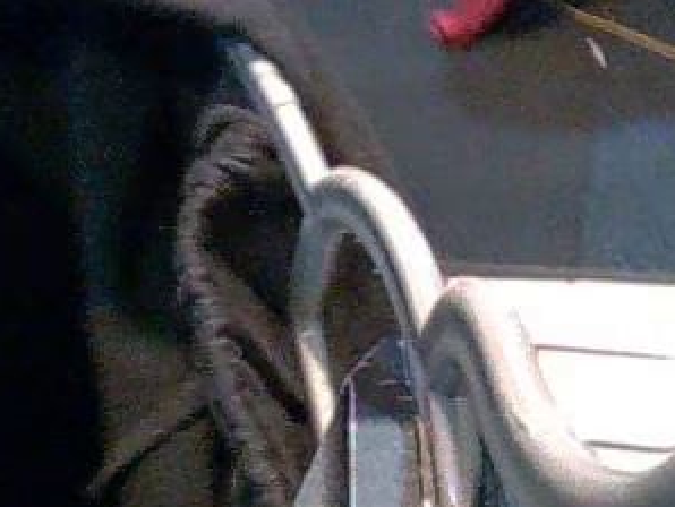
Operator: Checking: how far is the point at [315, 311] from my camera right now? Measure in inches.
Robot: About 4.7 inches
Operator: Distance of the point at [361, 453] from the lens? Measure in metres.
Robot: About 0.077 metres
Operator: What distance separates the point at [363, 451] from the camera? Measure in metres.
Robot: About 0.078 metres
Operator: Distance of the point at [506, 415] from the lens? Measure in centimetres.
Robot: About 6.9 centimetres
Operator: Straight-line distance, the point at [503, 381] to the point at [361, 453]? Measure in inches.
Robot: About 0.6 inches
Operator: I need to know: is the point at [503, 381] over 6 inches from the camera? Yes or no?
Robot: No
